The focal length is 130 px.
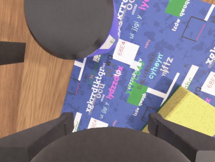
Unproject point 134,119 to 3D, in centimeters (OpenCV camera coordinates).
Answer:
(4.8, 7.0, 23.0)

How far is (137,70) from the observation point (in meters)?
0.21

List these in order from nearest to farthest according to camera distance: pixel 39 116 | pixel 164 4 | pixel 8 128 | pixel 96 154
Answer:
pixel 96 154, pixel 164 4, pixel 39 116, pixel 8 128

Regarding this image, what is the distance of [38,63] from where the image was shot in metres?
0.23

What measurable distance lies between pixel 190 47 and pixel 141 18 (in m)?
0.09

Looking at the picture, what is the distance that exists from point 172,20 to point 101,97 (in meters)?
0.16

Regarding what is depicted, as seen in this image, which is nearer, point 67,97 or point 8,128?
point 67,97

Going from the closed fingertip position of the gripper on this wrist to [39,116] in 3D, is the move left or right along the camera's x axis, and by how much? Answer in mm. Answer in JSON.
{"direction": "left", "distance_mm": 141}

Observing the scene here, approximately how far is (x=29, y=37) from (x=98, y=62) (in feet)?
0.42

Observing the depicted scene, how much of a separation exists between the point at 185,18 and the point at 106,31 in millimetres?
157

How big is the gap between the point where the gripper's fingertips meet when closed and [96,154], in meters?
0.09

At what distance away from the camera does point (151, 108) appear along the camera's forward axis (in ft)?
0.72

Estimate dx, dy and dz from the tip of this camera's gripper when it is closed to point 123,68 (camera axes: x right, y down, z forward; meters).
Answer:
(0.023, -0.059, 0.088)

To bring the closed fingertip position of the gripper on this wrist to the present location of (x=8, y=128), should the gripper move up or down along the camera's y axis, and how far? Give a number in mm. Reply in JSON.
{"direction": "down", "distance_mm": 366}

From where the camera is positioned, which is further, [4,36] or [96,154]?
[4,36]

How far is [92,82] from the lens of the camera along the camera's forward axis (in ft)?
0.73

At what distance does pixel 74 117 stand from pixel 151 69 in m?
0.17

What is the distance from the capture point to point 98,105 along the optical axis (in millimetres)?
233

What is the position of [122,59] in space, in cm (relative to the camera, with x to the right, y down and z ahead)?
(2.4, -3.5, 20.7)

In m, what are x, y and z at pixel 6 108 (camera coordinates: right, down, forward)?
(-0.838, 0.224, 1.047)

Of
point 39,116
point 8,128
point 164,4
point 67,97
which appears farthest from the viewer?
point 8,128

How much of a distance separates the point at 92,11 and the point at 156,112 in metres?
0.19

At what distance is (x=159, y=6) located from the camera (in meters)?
0.18

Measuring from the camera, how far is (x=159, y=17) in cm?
18.5

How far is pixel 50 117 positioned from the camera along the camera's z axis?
0.26 meters

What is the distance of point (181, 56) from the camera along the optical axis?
194mm

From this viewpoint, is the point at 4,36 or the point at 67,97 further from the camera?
the point at 4,36
